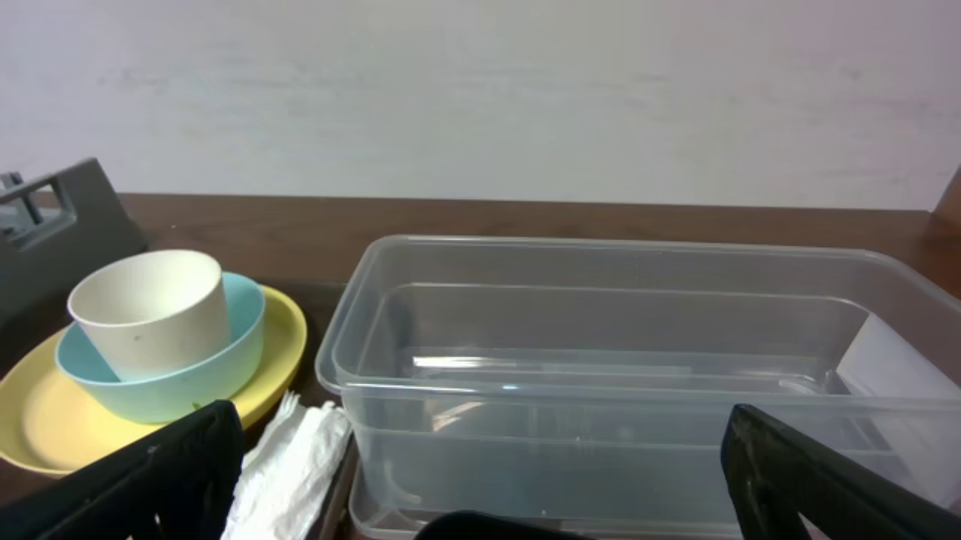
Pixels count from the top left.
what correction lines the end effector up with the white napkin at (292,462)? horizontal and vertical
[centimeters] Round it.
10 left; 13 down
What is the distance that the fingertips are from the cup at (147,305) (centimeters)? Round it.
32
How far is the white napkin at (292,462) from where the picture was taken (centimeters)? Round it.
25
